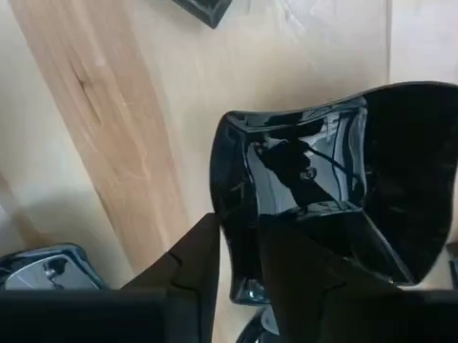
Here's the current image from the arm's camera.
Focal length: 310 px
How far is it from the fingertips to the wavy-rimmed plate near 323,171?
It's 1.4 in.
